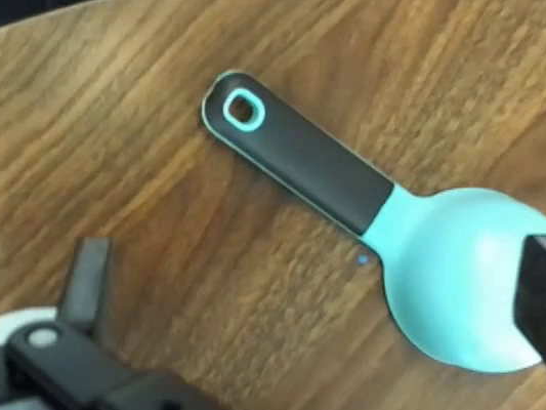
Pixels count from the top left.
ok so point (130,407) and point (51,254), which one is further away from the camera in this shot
point (51,254)
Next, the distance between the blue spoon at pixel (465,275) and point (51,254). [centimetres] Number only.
13.6
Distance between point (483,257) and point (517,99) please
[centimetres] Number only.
6.5
